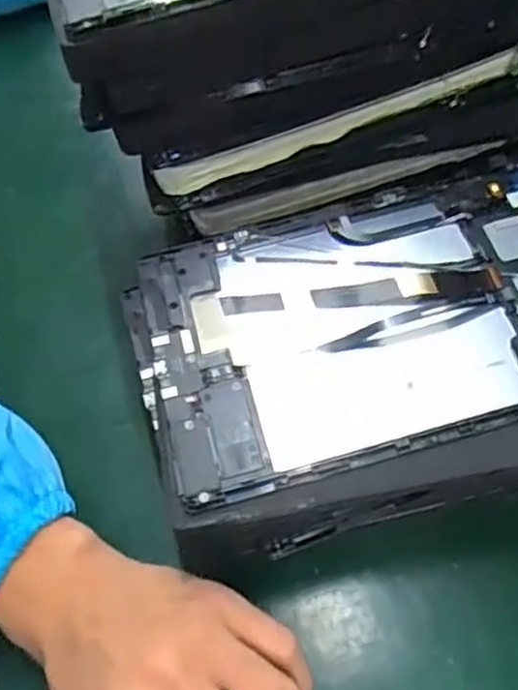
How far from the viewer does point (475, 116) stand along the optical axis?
439mm

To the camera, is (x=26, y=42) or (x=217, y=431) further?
(x=26, y=42)

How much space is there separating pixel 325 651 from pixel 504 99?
0.346 metres

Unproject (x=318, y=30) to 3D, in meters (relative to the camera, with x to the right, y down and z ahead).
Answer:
(0.032, -0.167, 0.362)

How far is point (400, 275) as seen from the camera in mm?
376

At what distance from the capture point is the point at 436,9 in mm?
369

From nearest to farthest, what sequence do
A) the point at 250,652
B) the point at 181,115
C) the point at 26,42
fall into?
the point at 250,652
the point at 181,115
the point at 26,42

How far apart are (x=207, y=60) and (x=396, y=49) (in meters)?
0.109

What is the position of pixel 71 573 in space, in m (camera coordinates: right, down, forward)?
(-0.092, 0.111, 0.351)

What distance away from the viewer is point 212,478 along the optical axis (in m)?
0.327

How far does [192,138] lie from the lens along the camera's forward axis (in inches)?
15.28

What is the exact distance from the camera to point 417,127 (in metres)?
0.432

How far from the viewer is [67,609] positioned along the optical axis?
340mm

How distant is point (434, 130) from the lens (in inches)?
17.18

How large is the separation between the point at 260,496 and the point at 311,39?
0.237 meters

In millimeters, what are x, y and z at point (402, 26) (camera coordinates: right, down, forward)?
(79, -175, 374)

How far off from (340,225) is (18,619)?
0.264 meters

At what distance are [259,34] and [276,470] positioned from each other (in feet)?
0.722

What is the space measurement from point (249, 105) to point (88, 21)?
97 mm

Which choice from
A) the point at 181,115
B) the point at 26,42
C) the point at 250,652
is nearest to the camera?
the point at 250,652

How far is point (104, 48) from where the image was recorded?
33.4 cm

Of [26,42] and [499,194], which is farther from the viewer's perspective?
[26,42]

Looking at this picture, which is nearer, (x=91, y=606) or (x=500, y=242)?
(x=91, y=606)
